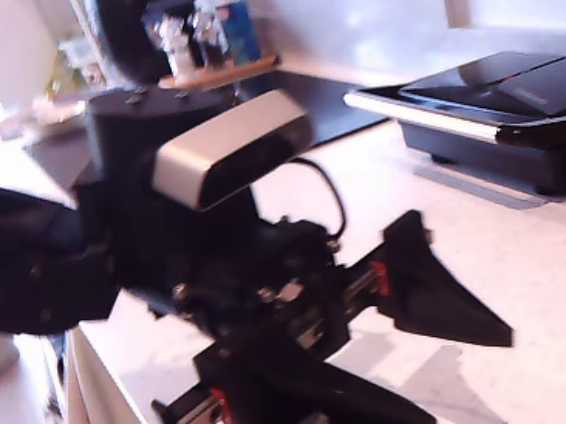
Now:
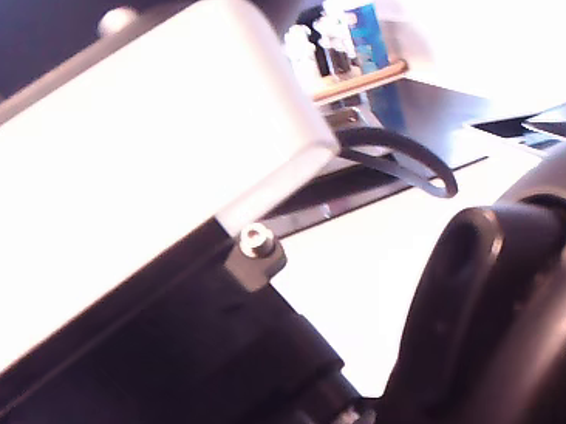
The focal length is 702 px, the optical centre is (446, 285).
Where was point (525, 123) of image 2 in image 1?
[400, 91]
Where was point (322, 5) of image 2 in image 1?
[195, 2]
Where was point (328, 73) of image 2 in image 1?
[203, 65]
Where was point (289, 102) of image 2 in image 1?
moved
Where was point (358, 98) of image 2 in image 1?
[232, 88]
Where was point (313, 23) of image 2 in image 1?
[187, 18]
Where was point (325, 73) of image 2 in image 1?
[200, 65]
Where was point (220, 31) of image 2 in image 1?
moved
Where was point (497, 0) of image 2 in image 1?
out of view
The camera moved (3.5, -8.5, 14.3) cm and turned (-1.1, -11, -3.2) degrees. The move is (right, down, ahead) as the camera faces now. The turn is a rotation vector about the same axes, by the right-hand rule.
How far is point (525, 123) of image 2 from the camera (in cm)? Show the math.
Match in image 1: (400, 91)
Lens distortion: small
Without the rotation = (400, 91) rotated by (1.1, 11, 3.2) degrees = (547, 76)
Disparity in y = 76 - 123 = -47 px
Pixels from centre = 76 - 285 = -209 px
Depth = (focal length · move down - pixels from centre · move ahead) / disparity = (702 · (-8.5) - (-209) · 14.3) / (-47) = (-5967 - (-2988.7)) / (-47) = -2978.3 / (-47) = 63.4 cm
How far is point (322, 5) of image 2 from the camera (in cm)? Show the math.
Match in image 1: (195, 2)
Lens distortion: small
Without the rotation = (195, 2) rotated by (1.1, 11, 3.2) degrees = (353, -10)
Disparity in x = 353 - 322 = 31 px
Pixels from centre = 353 - 446 = -93 px
Depth = (focal length · move right - pixels from centre · move ahead) / disparity = (702 · 3.5 - (-93) · 14.3) / 31 = (2457 - (-1329.9)) / 31 = 3786.9 / 31 = 122.2 cm
